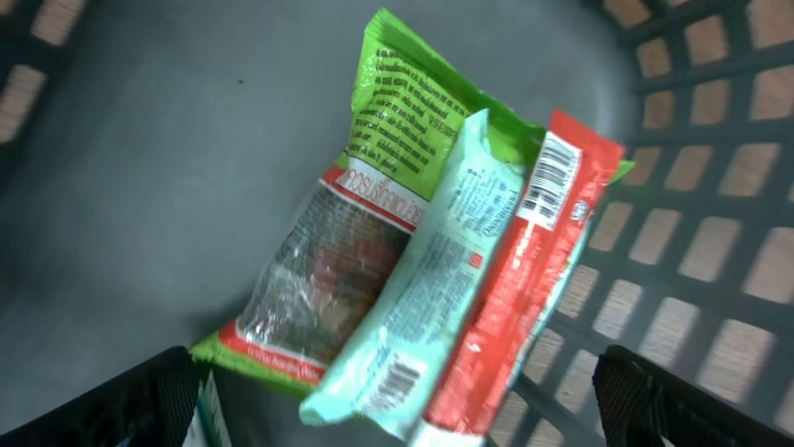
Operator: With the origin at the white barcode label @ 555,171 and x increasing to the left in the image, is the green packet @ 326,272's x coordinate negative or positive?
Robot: positive
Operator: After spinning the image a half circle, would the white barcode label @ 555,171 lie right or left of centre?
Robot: left
